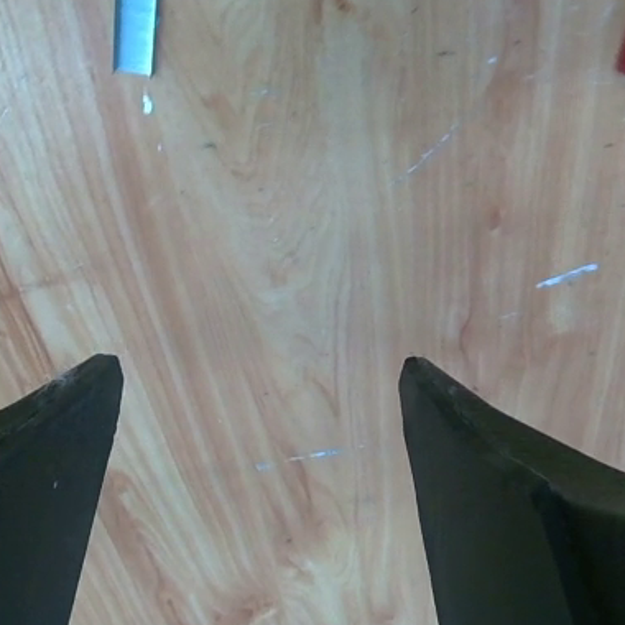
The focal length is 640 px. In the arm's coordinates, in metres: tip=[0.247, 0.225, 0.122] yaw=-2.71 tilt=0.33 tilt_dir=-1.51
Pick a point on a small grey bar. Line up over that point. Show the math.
Small grey bar: at (135, 4)
Spot straight below the gripper: (234, 187)
Error right in the image ≈ -0.028 m
Error up in the image ≈ 0.064 m
Image right, in the arm's axes = (cos(yaw), sin(yaw)) = (cos(-2.71), sin(-2.71)) = (-0.908, -0.418)
Image up, in the arm's axes = (-sin(yaw), cos(yaw)) = (0.418, -0.908)
Move = error right * image right + error up * image up = -0.028 * (-0.908, -0.418) + 0.064 * (0.418, -0.908) = (0.052, -0.046) m
Goal = tip + move = (0.247, 0.225) + (0.052, -0.046) = (0.299, 0.179) m
Length of the move = sqrt(0.052^2 + (-0.046)^2) = 0.069 m
Lined up before moving (within 0.02 m)? 0.069 >= 0.02, so no
